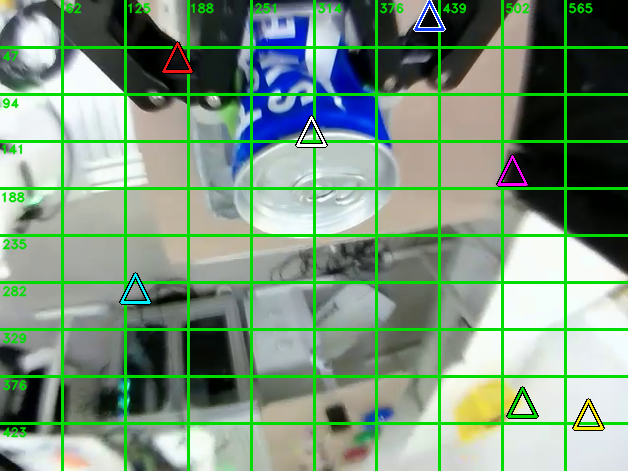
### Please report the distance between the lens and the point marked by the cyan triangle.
I'd estimate 157.8 cm.

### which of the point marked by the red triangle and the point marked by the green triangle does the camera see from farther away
The point marked by the green triangle lies farther out.

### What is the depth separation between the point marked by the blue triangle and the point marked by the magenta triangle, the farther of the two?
About 54.2 cm.

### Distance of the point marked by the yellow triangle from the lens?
118.3 cm.

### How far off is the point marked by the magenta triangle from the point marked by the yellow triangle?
Straight line: 148.6 cm.

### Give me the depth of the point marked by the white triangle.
Close to 9.4 cm.

